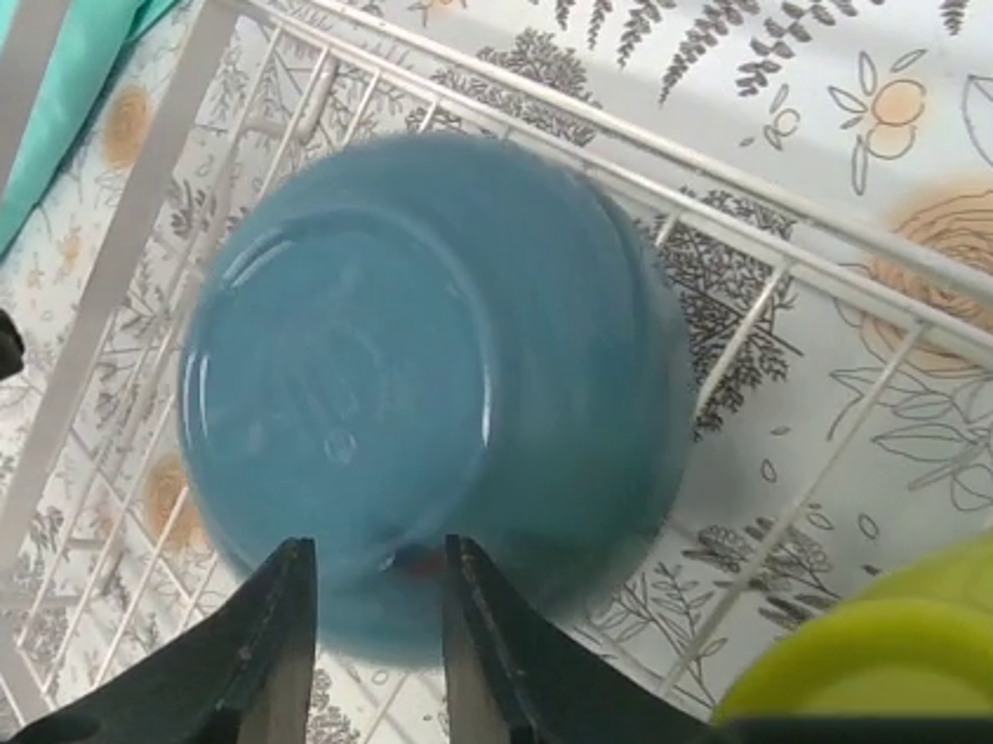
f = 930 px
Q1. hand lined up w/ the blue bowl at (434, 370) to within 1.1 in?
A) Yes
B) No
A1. A

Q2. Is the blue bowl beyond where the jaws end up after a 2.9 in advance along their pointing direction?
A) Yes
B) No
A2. B

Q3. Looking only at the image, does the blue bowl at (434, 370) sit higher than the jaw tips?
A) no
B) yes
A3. B

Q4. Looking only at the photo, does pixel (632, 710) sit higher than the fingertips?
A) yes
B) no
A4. B

